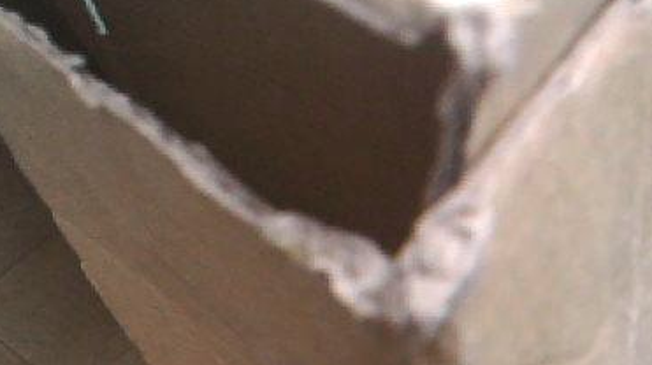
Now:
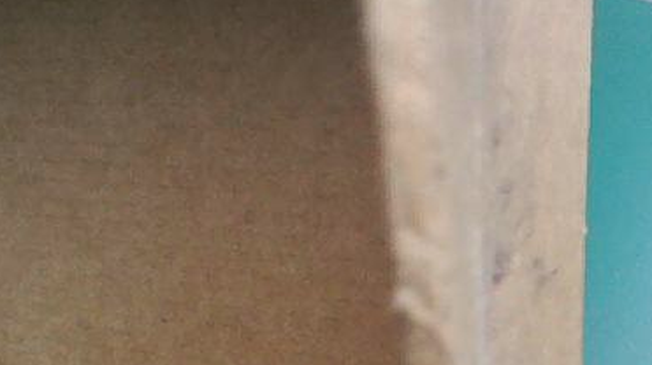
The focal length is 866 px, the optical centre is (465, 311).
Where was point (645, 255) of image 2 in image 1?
out of view
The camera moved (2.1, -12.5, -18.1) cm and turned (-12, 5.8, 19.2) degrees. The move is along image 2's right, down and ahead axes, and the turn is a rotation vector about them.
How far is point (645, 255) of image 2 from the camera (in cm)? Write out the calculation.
Match in image 1: out of view, so can't triangulate
Depth by eye ≈ 48.8 cm
